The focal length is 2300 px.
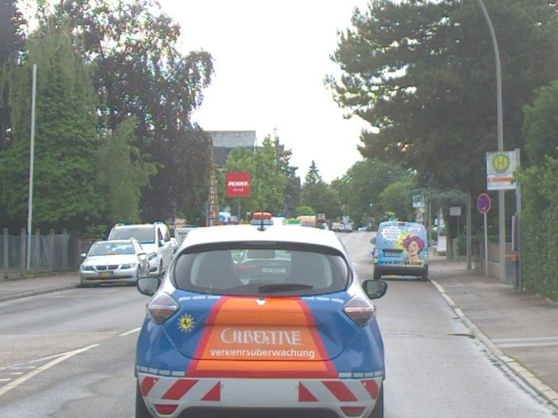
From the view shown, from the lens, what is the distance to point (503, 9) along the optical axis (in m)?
72.5

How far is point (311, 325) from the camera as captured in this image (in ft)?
48.6

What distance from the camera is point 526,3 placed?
72.5 meters

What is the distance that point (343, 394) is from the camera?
48.3ft

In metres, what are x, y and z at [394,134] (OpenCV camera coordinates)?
(3.85, -2.47, 76.21)

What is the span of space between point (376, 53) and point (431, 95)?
91.2 inches

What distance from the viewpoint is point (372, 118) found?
256ft

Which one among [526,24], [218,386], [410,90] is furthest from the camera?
[410,90]

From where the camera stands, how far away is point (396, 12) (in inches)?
2970

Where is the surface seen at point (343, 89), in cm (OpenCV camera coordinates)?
(223, -408, 7874)

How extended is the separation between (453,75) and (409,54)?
11.7 feet

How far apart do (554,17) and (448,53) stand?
4452mm

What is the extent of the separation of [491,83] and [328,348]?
65.8 meters

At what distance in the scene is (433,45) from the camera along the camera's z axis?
77.9m

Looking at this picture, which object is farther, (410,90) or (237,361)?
(410,90)

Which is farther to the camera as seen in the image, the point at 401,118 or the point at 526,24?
the point at 401,118

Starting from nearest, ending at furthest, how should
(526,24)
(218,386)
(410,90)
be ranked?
(218,386) < (526,24) < (410,90)

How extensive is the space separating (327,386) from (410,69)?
61.6 metres

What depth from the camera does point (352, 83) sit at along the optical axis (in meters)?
78.7

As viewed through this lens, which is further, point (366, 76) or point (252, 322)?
point (366, 76)

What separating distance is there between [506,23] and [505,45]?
5.52 m

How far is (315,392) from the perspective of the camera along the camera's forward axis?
14.7 m

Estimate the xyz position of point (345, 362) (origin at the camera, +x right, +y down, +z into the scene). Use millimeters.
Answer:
(432, 979, 14725)
